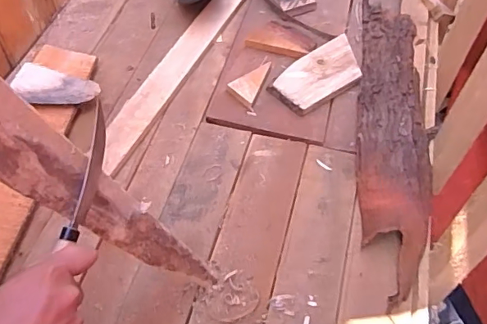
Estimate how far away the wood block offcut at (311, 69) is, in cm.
84.0
